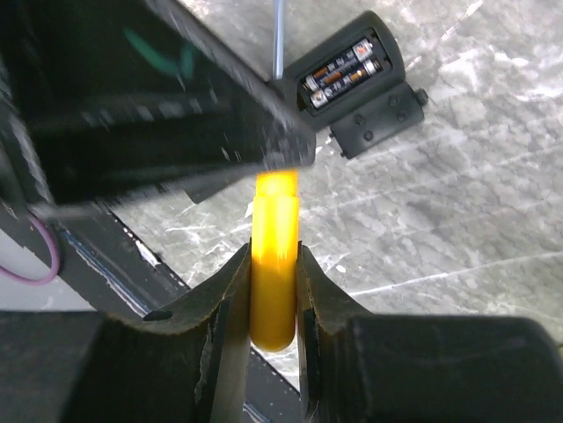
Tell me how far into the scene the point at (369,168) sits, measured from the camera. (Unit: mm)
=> roughly 246mm
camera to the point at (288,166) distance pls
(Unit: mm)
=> roughly 123mm
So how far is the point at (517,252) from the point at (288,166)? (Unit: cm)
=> roughly 20.6cm
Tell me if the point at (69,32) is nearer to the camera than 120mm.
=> yes
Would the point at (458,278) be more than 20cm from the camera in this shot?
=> yes
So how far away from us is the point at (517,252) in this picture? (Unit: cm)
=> roughly 24.2cm
